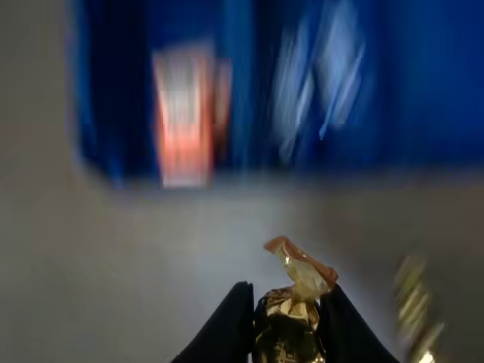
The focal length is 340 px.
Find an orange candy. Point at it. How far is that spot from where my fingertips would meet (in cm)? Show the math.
Where the fingertips would meet: at (294, 284), depth ≈ 9.9 cm
Orange candy: at (185, 109), depth ≈ 21.2 cm
Ahead = object depth - fingertip depth = 21.2 - 9.9 = 11.3 cm
Right of the fingertips ≈ -6.8 cm
Down from the fingertips ≈ -7.5 cm
Straight-line distance = √(ahead² + right² + down²) = √(11.3² + (-6.8)² + (-7.5)²) = 15.2 cm
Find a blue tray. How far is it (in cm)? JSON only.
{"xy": [430, 95], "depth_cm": 22.8}
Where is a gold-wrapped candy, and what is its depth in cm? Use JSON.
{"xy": [297, 269], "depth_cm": 9.3}
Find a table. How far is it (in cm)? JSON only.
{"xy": [27, 261], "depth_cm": 25.4}
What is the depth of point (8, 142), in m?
0.257
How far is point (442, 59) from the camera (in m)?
0.229
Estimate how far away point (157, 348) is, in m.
0.249
